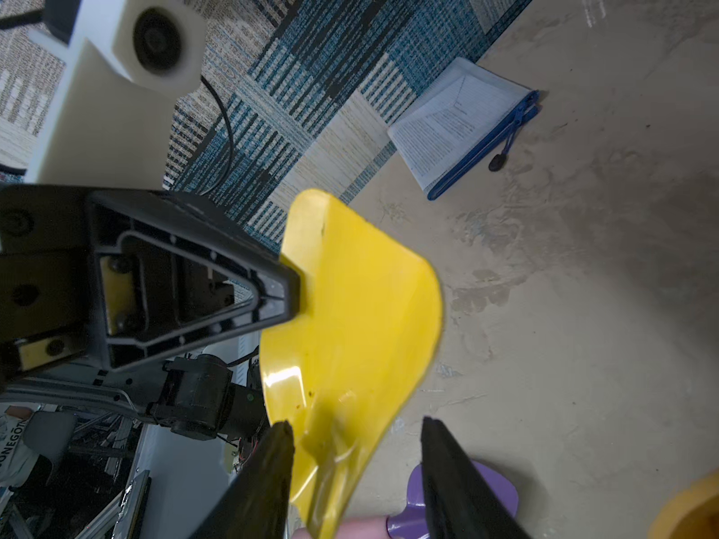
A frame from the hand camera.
The actual distance between the spot at pixel <234, 125> and the spot at pixel <553, 274> is close to 520 millimetres.
The spot at pixel <553, 274> lies at roughly 266 millimetres from the camera.
From the viewpoint of this photo, the spot at pixel <641, 225> is 237 millimetres away.
The spot at pixel <500, 63> is at a depth of 442 millimetres.
